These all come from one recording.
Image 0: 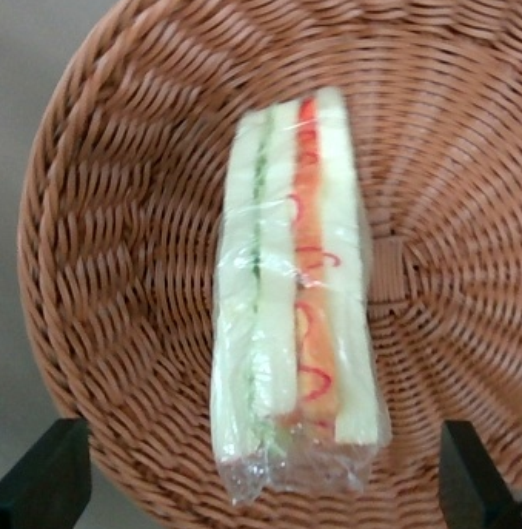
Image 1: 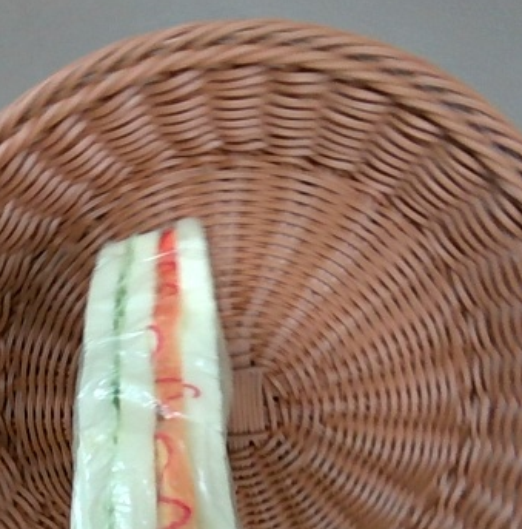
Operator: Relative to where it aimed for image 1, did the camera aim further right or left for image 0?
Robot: Left.
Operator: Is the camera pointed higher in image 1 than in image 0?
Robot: Yes.
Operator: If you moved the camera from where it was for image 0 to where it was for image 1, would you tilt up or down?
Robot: Up.
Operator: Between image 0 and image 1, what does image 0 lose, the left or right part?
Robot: Right.
